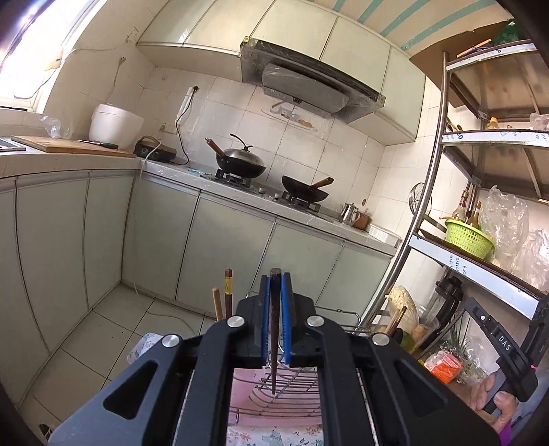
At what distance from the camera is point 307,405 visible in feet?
0.975

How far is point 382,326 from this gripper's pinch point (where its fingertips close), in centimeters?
70.1

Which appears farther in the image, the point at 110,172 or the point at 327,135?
the point at 327,135

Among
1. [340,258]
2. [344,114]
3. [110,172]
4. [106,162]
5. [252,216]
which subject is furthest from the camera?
[344,114]

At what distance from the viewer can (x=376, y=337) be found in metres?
0.065

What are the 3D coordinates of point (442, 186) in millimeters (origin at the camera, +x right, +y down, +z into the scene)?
(936, -221, 894)

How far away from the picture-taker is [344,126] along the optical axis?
1503mm

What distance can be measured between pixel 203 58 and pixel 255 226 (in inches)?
46.67

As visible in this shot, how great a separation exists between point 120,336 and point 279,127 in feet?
5.436

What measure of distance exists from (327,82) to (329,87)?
32 millimetres

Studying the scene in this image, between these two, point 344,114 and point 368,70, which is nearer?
point 368,70

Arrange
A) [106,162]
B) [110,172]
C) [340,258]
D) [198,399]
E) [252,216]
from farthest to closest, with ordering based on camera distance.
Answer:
[340,258]
[252,216]
[110,172]
[106,162]
[198,399]

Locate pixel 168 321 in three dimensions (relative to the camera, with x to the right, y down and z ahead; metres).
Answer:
(-0.589, 0.528, 0.976)

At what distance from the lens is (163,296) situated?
1.071 metres

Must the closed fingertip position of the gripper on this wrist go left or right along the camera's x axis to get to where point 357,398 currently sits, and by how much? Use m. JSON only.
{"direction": "right", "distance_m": 0.022}

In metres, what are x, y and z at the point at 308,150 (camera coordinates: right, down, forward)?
(0.249, -0.576, 1.522)

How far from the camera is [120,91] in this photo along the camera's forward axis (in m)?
0.963

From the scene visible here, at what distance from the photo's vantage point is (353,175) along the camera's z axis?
160.3 cm

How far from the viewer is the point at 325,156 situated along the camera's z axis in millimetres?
1547

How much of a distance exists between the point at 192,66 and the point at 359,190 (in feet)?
5.445

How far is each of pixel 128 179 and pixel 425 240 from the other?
49.76 inches

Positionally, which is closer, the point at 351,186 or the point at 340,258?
the point at 340,258

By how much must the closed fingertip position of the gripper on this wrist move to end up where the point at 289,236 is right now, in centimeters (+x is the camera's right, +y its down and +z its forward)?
(7.2, 1.8, 93.2)

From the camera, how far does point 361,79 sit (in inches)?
40.97

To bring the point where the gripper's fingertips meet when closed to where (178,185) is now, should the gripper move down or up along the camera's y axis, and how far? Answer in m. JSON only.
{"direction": "up", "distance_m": 0.232}

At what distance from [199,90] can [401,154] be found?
1617mm

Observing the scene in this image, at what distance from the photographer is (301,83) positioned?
113.3 centimetres
